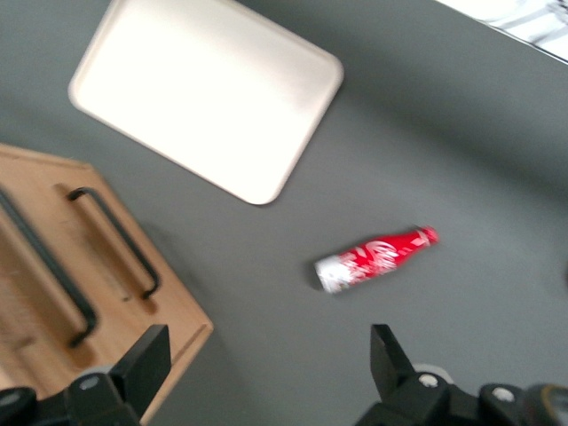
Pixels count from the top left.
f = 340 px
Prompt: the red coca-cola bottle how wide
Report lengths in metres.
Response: 0.05 metres

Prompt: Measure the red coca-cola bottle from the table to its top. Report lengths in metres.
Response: 0.05 metres

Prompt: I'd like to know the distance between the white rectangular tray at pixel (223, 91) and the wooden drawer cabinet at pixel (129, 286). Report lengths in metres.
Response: 0.33 metres

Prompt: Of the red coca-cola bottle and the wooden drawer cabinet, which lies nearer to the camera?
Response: the wooden drawer cabinet

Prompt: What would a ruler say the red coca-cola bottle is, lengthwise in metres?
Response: 0.20 metres

